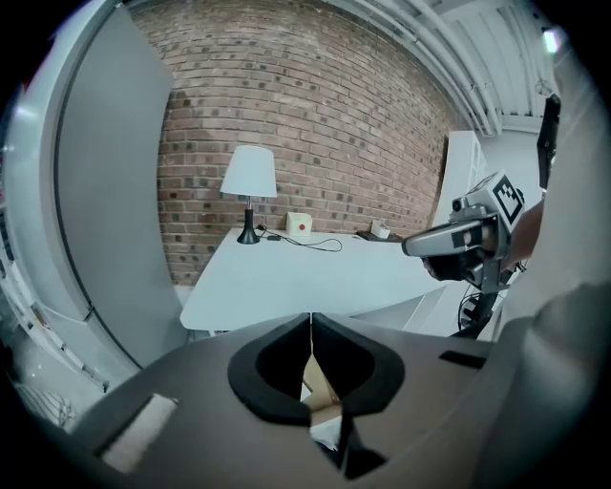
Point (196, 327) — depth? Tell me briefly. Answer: About 194 millimetres from the camera.
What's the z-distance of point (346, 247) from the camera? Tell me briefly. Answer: I'd say 696 millimetres.
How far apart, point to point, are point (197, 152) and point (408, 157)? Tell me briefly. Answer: Around 1378 millimetres, point to point.
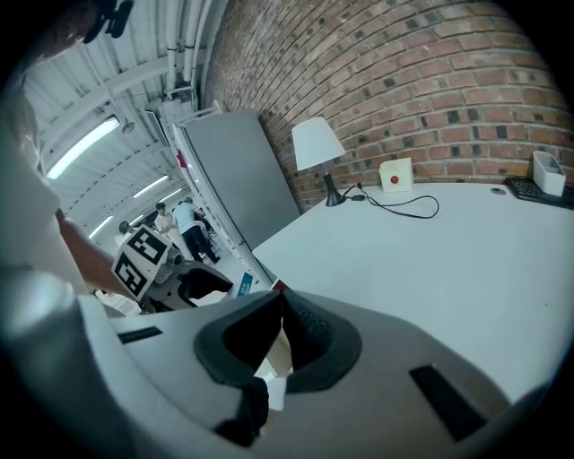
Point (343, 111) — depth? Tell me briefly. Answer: About 486 millimetres from the camera.
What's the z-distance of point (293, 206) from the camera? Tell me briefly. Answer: I'd say 1060 millimetres.
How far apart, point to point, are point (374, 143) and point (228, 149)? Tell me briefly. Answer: Around 800 millimetres, point to point.
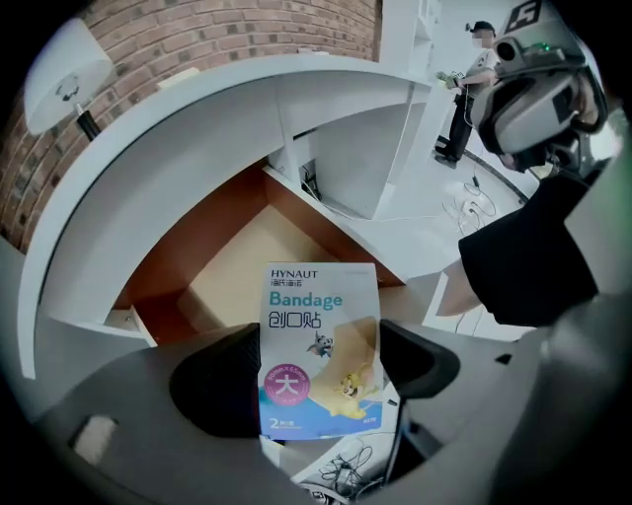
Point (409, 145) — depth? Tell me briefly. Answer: About 653 millimetres from the camera.
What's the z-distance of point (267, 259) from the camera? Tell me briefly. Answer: I'd say 261 millimetres.
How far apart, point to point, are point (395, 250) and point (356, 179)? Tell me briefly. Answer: Around 463 millimetres, point to point.
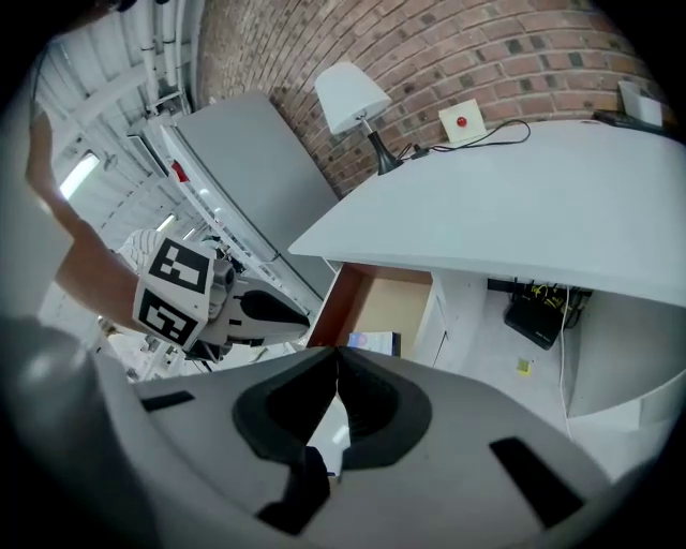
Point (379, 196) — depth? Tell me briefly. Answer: About 316 millimetres from the camera.
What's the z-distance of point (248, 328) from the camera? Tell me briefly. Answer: I'd say 156 millimetres.
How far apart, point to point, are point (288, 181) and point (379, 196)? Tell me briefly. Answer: Around 623 millimetres, point to point.
